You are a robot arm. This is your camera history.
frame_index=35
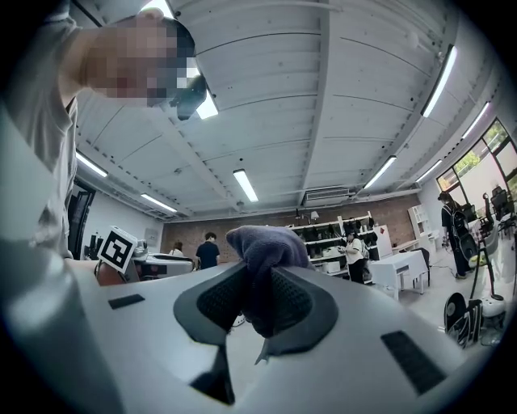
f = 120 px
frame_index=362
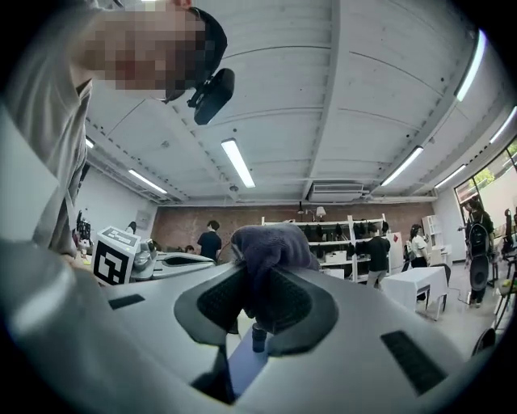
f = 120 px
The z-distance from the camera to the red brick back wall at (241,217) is 11 feet.
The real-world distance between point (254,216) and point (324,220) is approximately 6 feet.
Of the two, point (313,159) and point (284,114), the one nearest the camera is point (284,114).
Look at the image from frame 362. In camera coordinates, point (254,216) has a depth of 11 feet.
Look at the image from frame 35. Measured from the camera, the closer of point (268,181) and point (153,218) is point (268,181).
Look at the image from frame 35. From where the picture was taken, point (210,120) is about 5 feet away.
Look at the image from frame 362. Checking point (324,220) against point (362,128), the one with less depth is point (362,128).
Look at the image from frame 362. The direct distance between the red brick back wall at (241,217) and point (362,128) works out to 11 feet.
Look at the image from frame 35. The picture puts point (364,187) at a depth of 8 feet.
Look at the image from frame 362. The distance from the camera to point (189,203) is 13 feet.
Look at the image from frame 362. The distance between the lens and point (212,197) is 13 feet.
